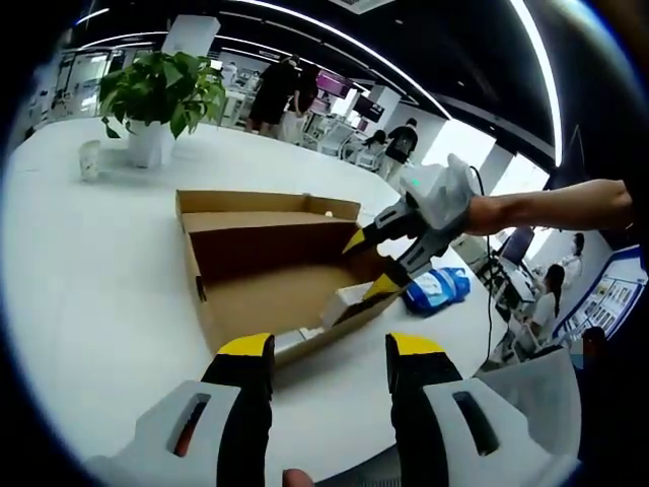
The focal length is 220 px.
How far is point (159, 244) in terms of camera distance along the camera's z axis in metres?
0.256

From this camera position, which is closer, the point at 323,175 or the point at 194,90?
the point at 194,90

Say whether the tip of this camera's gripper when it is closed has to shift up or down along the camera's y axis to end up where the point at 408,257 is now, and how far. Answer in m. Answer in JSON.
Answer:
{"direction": "up", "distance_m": 0.032}

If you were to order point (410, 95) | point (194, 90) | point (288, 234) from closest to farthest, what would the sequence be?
point (288, 234) < point (194, 90) < point (410, 95)

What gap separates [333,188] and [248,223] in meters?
0.526

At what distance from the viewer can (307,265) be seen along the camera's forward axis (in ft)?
1.240

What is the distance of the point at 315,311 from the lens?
0.306 meters

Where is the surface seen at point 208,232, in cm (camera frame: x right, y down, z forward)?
(-14.1, -1.0, 21.5)

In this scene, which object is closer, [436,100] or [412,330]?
[412,330]

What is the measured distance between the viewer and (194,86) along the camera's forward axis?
32.5 cm

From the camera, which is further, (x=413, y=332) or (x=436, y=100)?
(x=436, y=100)

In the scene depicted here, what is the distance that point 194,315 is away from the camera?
0.214 m

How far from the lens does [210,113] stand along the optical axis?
0.419 m

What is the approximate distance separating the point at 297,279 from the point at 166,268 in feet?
0.683

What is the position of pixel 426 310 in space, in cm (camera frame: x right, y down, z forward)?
(20.5, 15.0, 41.9)

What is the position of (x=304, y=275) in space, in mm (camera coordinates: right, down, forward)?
(-46, 56, 357)

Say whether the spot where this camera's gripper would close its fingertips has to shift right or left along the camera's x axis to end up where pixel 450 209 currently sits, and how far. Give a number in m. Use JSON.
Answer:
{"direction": "right", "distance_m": 0.129}

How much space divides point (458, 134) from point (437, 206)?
592.5 cm

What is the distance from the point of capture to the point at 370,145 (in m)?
3.272

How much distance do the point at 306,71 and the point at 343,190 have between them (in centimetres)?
254.0

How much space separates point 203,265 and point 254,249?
74 millimetres

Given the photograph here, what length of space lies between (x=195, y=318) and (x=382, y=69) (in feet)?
19.580

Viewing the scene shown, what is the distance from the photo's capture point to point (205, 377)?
0.200 feet

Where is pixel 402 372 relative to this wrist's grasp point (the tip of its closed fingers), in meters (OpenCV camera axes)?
(0.031, 0.002, -0.053)

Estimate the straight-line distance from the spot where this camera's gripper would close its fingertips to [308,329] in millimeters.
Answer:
170

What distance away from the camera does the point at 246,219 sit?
0.296m

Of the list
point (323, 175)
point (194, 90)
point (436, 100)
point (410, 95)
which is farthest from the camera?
point (410, 95)
